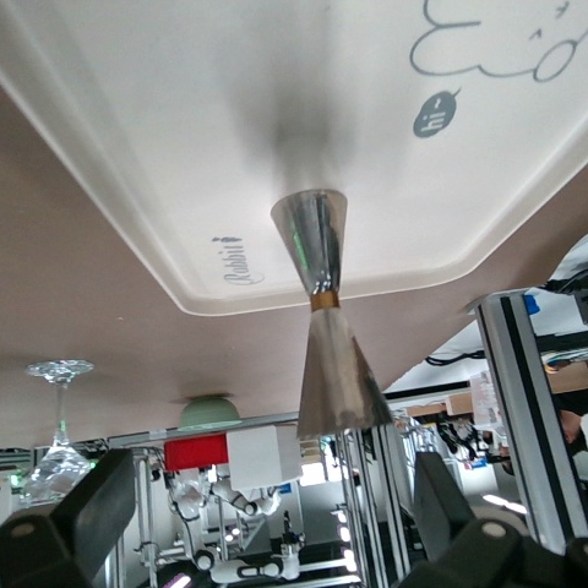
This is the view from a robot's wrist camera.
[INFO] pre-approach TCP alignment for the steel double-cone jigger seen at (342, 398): Right 2.7 centimetres, up 1.6 centimetres
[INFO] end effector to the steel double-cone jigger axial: 4.2 centimetres
